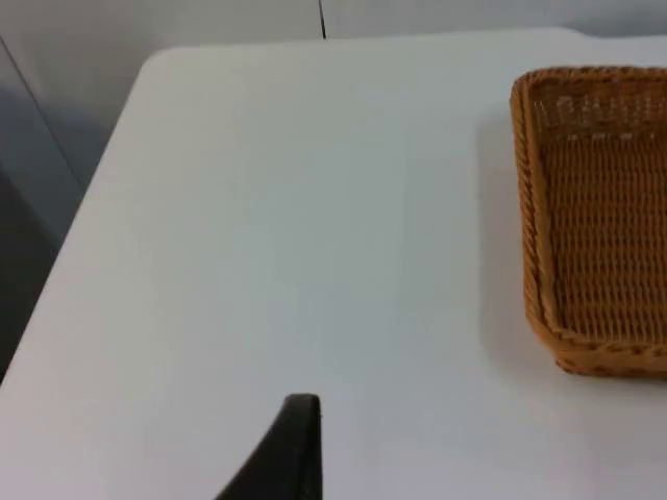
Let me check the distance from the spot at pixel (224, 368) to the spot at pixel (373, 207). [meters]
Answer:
Best guess: 0.20 meters.
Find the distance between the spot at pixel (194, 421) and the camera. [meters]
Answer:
0.44 meters.
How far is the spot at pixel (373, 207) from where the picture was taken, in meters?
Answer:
About 0.56 meters from the camera.
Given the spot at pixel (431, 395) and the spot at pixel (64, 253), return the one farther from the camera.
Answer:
My answer is the spot at pixel (64, 253).
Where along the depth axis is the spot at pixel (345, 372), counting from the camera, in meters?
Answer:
About 0.46 meters from the camera.
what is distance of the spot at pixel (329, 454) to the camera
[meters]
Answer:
Depth: 0.42 meters.
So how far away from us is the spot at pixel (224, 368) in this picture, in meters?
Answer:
Roughly 0.47 meters.
